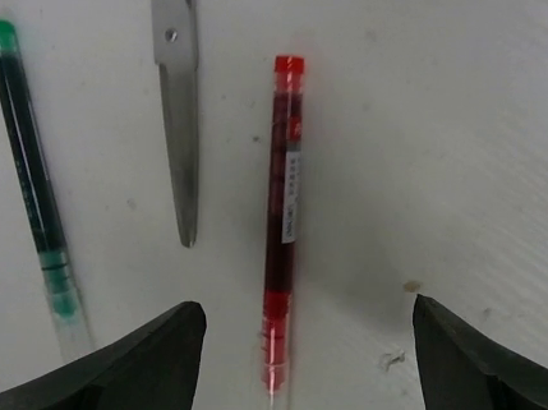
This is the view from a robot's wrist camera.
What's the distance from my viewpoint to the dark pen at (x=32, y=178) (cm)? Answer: It's roughly 20.0 centimeters from the lens.
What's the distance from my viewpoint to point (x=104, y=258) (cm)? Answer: It's roughly 20.3 centimeters from the lens.
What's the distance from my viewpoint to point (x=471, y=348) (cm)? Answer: It's roughly 9.5 centimeters from the lens.
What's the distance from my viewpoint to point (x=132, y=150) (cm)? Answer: It's roughly 18.9 centimeters from the lens.
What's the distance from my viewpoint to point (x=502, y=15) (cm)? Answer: It's roughly 13.7 centimeters from the lens.
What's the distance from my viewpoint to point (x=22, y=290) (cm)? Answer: It's roughly 22.2 centimeters from the lens.
